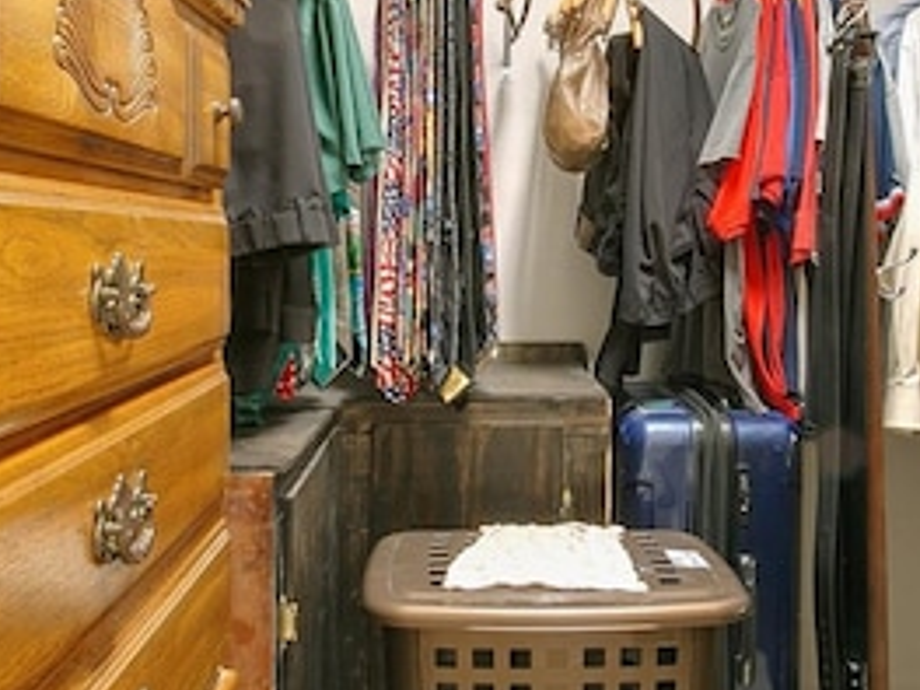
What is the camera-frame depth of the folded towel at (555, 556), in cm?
142.6
